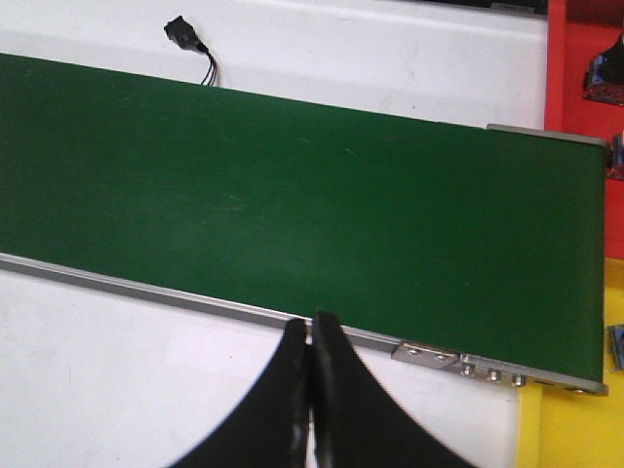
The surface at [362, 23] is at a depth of 451 millimeters.
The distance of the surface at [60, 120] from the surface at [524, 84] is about 372 millimeters.
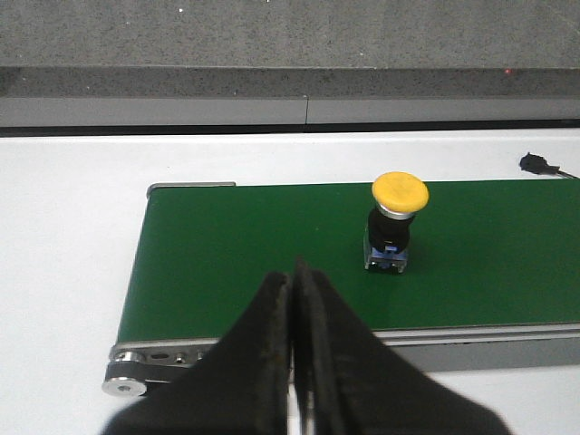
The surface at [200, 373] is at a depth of 70 millimeters.
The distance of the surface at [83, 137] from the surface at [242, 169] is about 208 millimeters.
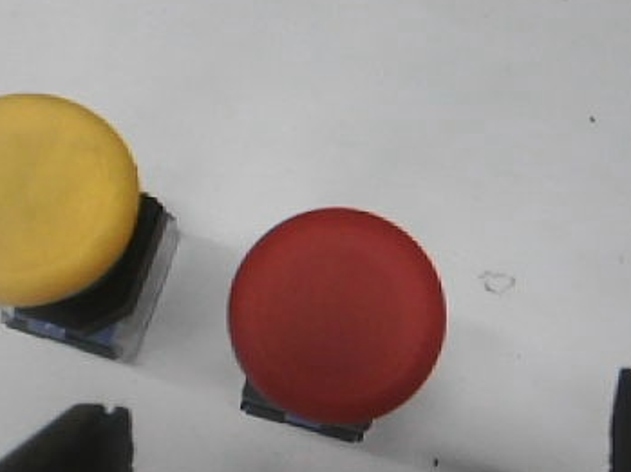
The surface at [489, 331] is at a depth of 230 millimeters.
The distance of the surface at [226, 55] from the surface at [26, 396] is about 103 millimeters.
